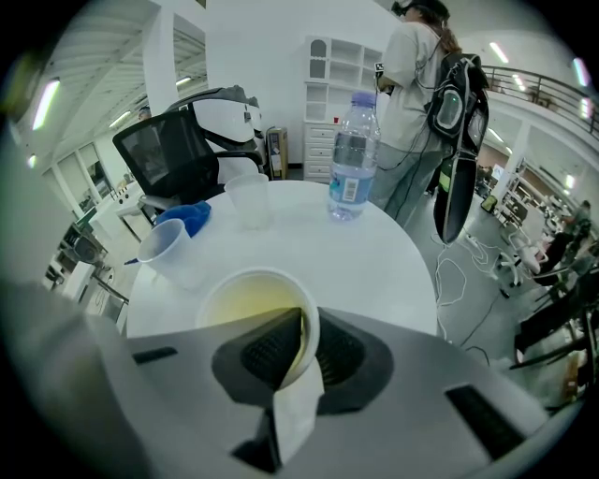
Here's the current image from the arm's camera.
Estimate the true distance between the spot at pixel (238, 181) and the spot at pixel (339, 193).
[1] 6 centimetres [2] 16 centimetres [3] 10 centimetres
[2] 16 centimetres
Depth comparison between the spot at pixel (273, 108) and the spot at pixel (238, 181): which is farther?
[1] the spot at pixel (238, 181) [2] the spot at pixel (273, 108)
[2] the spot at pixel (273, 108)
Distance of the spot at pixel (364, 200) from the lens?
[1] 5 centimetres [2] 22 centimetres [3] 10 centimetres [4] 47 centimetres
[2] 22 centimetres
